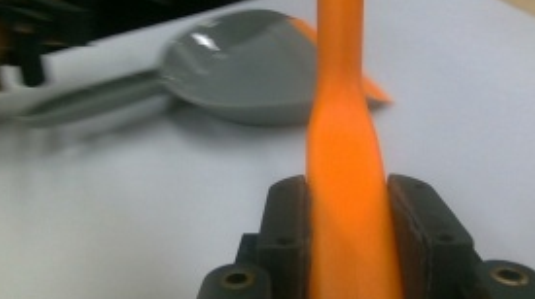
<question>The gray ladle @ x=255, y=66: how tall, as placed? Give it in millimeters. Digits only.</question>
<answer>38</answer>
